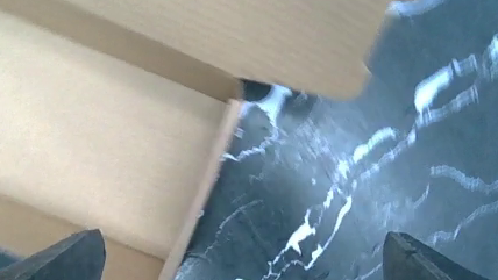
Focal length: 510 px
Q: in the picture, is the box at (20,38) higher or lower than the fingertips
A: Higher.
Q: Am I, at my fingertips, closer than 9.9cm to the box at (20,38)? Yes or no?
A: No.
